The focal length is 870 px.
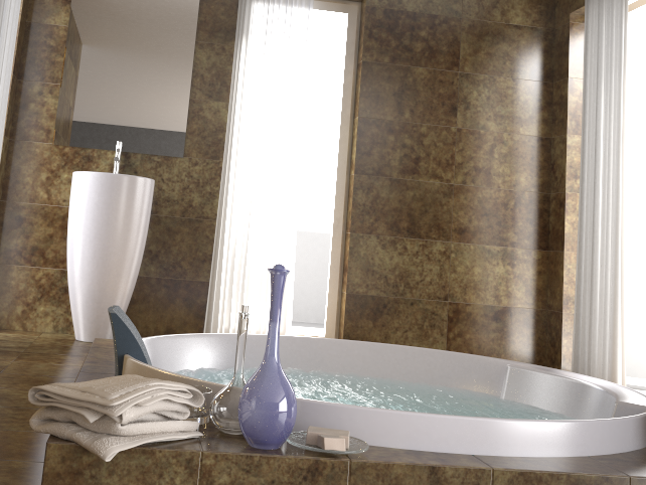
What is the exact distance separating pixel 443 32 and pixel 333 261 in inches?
63.2

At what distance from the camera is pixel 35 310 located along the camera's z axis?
4983mm

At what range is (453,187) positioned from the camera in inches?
216

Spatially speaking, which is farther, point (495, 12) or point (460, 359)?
point (495, 12)

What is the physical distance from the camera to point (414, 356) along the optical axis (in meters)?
3.92

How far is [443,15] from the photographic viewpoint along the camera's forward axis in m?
5.48

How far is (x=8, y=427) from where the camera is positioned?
2.59 metres

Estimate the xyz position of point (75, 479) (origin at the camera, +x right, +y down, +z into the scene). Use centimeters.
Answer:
(-53, 50, 194)

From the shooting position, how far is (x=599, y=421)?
2.42m

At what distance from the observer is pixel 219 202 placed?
203 inches

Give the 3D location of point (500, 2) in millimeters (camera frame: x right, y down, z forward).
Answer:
(1158, -1552, 5559)

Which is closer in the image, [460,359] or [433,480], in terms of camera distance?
[433,480]

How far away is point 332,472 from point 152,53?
3605 mm

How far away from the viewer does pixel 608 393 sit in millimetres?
3111

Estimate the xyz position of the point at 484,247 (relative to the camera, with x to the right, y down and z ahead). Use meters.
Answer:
(0.99, 0.01, 5.53)

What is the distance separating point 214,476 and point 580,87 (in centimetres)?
418

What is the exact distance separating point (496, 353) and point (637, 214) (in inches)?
46.5

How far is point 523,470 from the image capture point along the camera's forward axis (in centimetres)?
215

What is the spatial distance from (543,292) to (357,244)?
1.21 meters

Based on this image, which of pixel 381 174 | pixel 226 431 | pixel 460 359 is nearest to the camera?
pixel 226 431

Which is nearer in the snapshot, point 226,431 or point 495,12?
point 226,431

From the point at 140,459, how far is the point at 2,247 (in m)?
3.33

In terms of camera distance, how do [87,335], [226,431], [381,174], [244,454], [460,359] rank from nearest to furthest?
1. [244,454]
2. [226,431]
3. [460,359]
4. [87,335]
5. [381,174]
